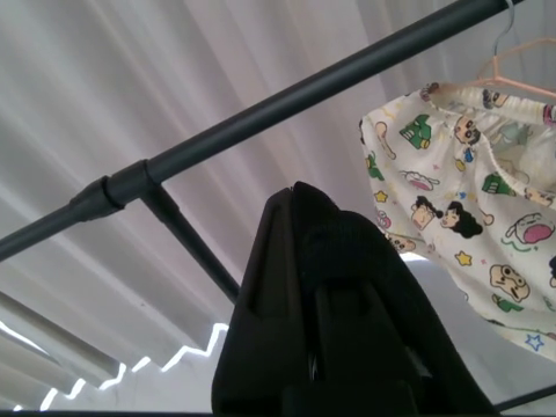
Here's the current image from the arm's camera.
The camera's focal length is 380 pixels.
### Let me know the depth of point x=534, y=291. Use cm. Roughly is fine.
50

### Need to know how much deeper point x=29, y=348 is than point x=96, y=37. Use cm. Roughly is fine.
62

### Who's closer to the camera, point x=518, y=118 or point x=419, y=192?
point x=518, y=118

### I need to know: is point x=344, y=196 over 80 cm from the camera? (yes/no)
yes

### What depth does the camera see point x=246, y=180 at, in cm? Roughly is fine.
115

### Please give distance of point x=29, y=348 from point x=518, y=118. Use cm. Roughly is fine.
169

